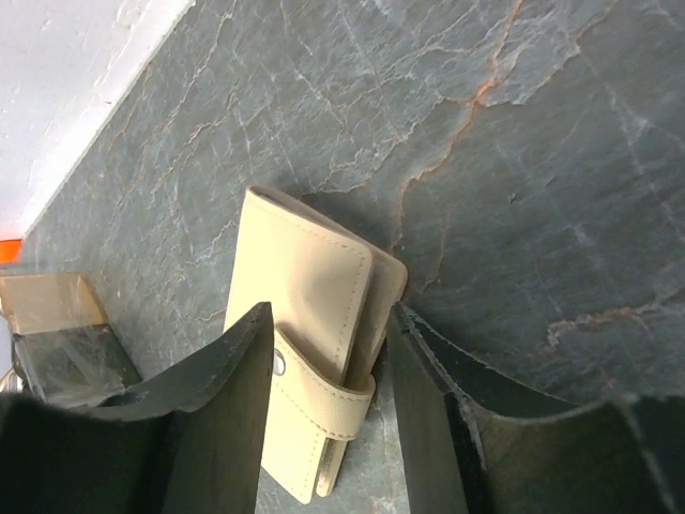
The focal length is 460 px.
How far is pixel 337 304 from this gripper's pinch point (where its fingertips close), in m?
0.003

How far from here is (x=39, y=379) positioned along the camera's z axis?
0.943ft

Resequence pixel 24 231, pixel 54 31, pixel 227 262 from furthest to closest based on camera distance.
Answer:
pixel 24 231, pixel 54 31, pixel 227 262

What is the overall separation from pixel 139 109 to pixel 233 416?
26.8cm

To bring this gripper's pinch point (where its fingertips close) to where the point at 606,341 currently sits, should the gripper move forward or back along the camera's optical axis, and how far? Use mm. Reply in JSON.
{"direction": "back", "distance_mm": 40}

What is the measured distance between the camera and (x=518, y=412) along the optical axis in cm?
6.7

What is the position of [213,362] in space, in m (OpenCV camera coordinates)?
(-0.026, 0.021, 0.093)

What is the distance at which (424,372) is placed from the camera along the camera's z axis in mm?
89

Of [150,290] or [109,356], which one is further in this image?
[109,356]

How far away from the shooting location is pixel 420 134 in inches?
5.65

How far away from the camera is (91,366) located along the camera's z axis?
314 mm

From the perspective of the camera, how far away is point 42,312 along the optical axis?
0.345m

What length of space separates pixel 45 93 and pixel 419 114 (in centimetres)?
30.3

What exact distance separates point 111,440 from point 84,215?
40.8 centimetres

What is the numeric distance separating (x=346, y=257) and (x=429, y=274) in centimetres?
2.6

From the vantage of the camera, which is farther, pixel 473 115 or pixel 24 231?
pixel 24 231

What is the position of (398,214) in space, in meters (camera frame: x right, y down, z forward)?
(0.018, -0.014, 0.151)

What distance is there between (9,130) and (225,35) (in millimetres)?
253

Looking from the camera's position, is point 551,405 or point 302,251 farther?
point 302,251

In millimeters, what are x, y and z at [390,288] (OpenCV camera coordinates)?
(15, 10, 148)

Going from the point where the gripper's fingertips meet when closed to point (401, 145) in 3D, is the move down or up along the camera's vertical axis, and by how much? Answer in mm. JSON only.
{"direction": "up", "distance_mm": 53}

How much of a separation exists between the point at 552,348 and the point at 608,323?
1.5cm

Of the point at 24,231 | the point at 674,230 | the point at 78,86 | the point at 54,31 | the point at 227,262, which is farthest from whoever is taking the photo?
the point at 24,231

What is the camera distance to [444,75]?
13.6 cm

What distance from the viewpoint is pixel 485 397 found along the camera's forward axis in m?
0.075

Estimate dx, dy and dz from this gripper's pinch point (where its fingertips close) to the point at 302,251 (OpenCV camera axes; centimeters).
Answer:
(-1.0, -1.9, 0.9)

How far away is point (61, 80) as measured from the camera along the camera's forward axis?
0.311 meters
